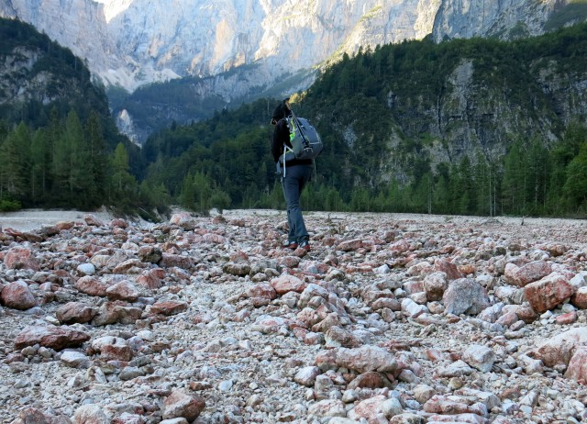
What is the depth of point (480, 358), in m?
4.156
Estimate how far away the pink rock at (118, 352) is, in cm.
430.5
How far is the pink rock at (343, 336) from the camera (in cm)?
460.2
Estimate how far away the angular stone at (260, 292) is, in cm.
634.0
